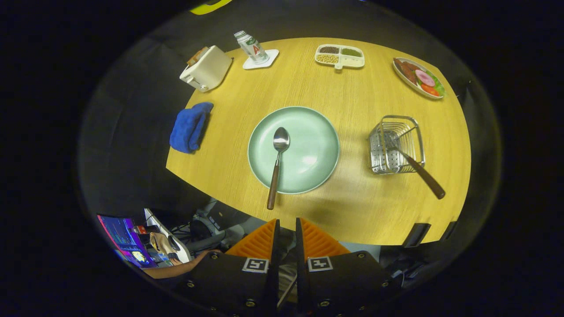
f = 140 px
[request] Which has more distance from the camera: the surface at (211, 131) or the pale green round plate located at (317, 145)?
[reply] surface at (211, 131)
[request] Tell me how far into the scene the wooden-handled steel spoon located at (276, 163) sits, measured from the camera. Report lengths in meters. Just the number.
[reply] 0.311
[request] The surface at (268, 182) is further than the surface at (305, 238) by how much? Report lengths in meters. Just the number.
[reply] 0.214
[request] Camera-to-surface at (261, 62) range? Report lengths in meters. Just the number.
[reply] 0.399
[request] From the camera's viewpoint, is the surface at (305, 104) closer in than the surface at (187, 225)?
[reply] yes
